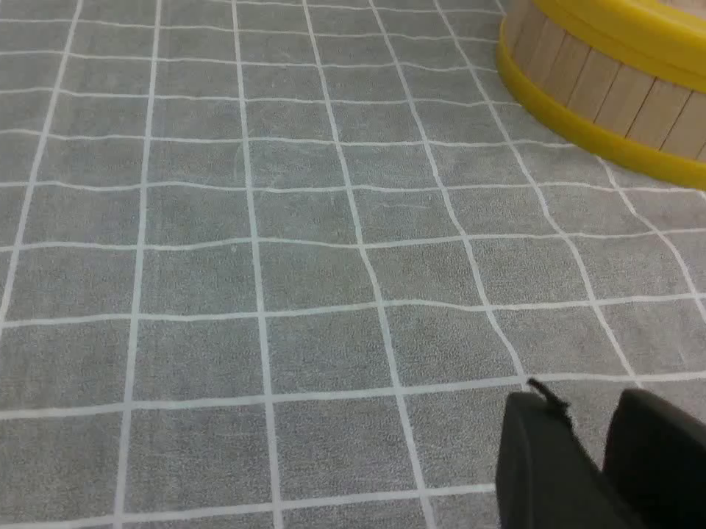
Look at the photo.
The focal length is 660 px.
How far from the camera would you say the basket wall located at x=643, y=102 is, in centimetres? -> 34.5cm.
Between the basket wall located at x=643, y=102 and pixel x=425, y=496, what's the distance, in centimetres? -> 23.7cm.
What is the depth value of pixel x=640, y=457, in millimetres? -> 102mm.
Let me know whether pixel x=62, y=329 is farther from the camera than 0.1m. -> Yes.
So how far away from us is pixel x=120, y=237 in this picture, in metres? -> 0.278m.
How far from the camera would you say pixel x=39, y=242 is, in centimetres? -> 27.0cm.
